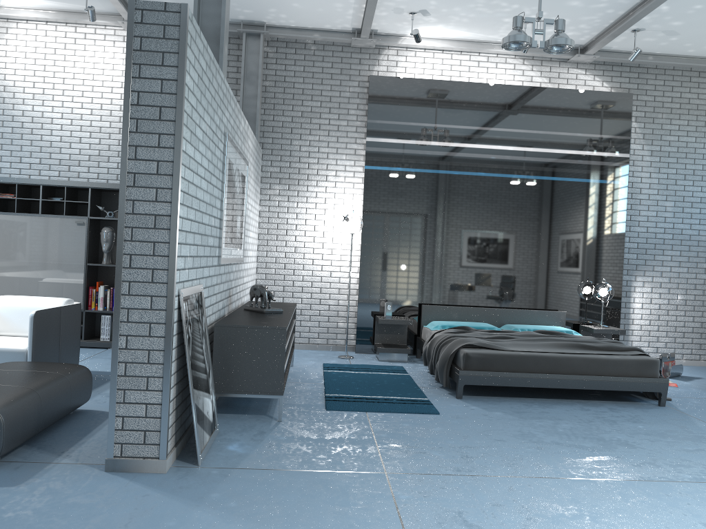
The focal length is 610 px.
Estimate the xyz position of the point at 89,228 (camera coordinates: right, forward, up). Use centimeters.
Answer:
(-304, 706, 42)

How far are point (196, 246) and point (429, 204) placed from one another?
14.5ft

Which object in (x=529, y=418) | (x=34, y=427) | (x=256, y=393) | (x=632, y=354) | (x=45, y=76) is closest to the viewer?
(x=34, y=427)

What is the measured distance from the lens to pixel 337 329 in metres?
7.82

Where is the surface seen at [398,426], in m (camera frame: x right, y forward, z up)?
(0.33, 4.41, -1.17)

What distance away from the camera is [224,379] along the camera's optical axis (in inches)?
171

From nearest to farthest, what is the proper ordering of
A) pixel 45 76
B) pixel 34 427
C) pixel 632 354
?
pixel 34 427
pixel 632 354
pixel 45 76

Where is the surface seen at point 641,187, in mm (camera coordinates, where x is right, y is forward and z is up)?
(3790, 8030, 1019)

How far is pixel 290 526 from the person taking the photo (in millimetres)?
2696

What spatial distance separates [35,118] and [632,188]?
7651 millimetres

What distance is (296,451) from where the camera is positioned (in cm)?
373

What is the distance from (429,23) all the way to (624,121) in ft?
9.41

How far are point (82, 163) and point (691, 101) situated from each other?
7895 millimetres

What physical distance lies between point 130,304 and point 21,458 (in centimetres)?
108

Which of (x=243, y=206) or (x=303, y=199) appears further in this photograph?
(x=303, y=199)

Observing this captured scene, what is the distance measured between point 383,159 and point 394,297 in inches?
68.4

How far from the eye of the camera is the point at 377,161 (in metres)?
7.67

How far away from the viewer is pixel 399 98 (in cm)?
768

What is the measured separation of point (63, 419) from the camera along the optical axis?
13.7 feet

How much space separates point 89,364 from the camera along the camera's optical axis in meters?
6.14

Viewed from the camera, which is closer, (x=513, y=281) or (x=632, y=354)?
(x=632, y=354)

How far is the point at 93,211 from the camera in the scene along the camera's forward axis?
7161 mm

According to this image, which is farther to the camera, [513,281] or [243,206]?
[513,281]
